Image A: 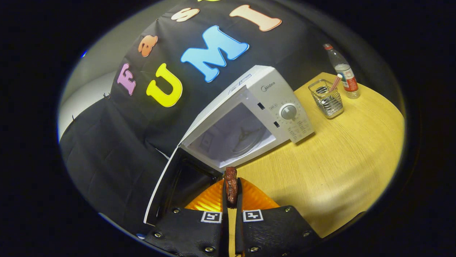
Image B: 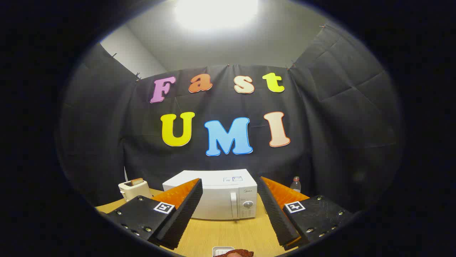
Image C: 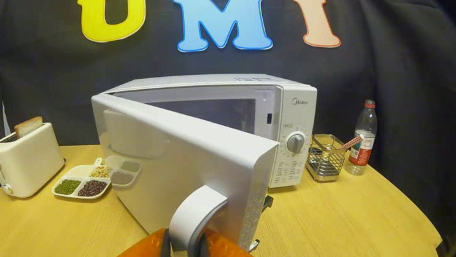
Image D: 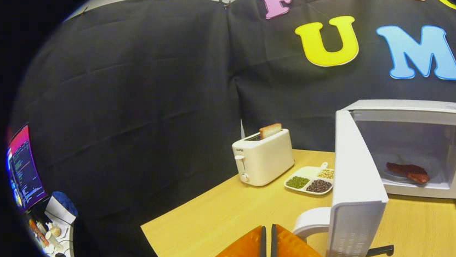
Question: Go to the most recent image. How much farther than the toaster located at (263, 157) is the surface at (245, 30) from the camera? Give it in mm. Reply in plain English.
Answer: The surface at (245, 30) is farther by 427 mm.

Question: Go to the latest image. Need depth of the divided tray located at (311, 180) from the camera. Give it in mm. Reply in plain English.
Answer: Roughly 474 mm from the viewpoint.

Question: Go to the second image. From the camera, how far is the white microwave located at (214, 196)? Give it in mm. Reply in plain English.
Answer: About 382 mm from the camera.

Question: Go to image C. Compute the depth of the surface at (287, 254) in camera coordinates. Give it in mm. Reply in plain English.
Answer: The camera is 272 mm from the surface at (287, 254).

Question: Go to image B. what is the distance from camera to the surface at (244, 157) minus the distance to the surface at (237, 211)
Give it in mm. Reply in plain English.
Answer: Roughly 446 mm farther from the camera.

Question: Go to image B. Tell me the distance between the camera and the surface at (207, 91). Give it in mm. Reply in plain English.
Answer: Looks like 939 mm.

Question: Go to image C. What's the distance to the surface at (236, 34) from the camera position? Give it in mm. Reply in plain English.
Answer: It's roughly 715 mm from the lens.

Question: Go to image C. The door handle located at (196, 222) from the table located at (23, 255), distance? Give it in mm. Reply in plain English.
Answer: I get 384 mm.

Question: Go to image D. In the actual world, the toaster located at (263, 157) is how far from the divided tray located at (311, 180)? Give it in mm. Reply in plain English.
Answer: They're about 168 mm apart.

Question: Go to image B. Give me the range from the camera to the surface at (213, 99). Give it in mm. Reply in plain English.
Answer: 922 mm, roughly.

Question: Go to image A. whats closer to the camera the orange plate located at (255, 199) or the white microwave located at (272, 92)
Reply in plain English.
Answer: Going with the orange plate.

